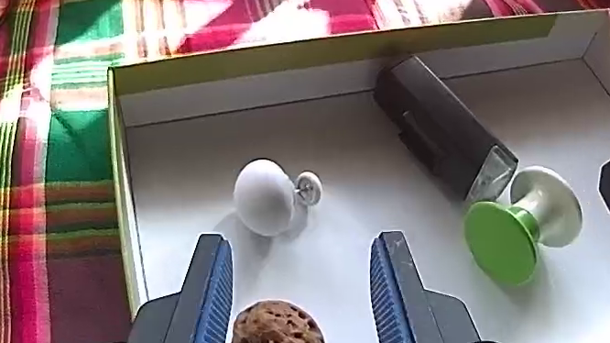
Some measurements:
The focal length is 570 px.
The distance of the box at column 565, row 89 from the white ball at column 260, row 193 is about 170 millimetres.
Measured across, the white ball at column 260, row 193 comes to 21 millimetres.
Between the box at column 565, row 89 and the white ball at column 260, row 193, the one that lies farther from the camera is the box.
